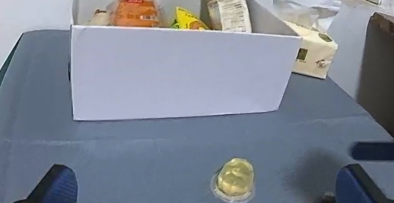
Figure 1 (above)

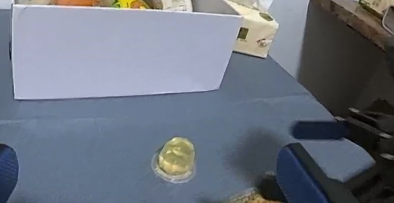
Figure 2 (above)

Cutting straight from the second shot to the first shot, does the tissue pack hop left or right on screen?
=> right
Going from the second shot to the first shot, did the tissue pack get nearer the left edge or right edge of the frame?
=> right edge
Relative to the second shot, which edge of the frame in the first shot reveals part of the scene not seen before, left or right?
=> left
